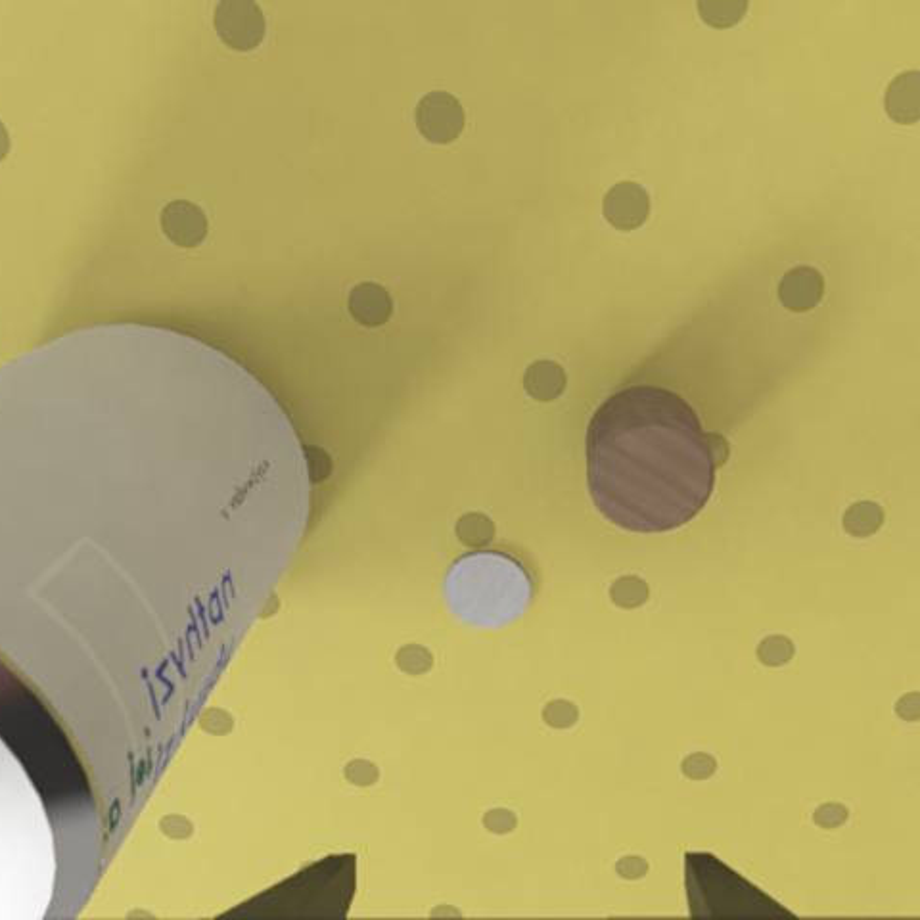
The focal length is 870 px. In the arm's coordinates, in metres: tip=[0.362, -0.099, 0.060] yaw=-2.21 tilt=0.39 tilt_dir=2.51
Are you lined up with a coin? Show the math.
Coin: pixel (485, 589)
Where the gripper would land: (539, 560)
Offset right in the picture: about -0.014 m
Offset up in the picture: about -0.007 m
Picture right, in the arm's axes = (cos(yaw), sin(yaw)) = (cos(-2.21), sin(-2.21)) = (-0.597, -0.803)
Picture up, in the arm's axes = (-sin(yaw), cos(yaw)) = (0.803, -0.597)
Move = offset right * picture right + offset up * picture up = -0.014 * (-0.597, -0.803) + (-0.007) * (0.803, -0.597) = (0.003, 0.015) m
New position = tip + move = (0.362, -0.099) + (0.003, 0.015) = (0.365, -0.084) m
Distance to move = sqrt(0.003^2 + 0.015^2) = 0.015 m
Lined up (within 0.02 m)? 0.015 < 0.02, so yes
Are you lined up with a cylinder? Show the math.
Cylinder: pixel (648, 460)
Where the gripper would land: (539, 560)
Offset right in the picture: about 0.025 m
Offset up in the picture: about 0.037 m
Picture right, in the arm's axes = (cos(yaw), sin(yaw)) = (cos(-2.21), sin(-2.21)) = (-0.597, -0.803)
Picture up, in the arm's axes = (-sin(yaw), cos(yaw)) = (0.803, -0.597)
Move = offset right * picture right + offset up * picture up = 0.025 * (-0.597, -0.803) + 0.037 * (0.803, -0.597) = (0.015, -0.042) m
New position = tip + move = (0.362, -0.099) + (0.015, -0.042) = (0.377, -0.141) m
Distance to move = sqrt(0.015^2 + (-0.042)^2) = 0.045 m
Lined up (within 0.02 m)? 0.045 >= 0.02, so no
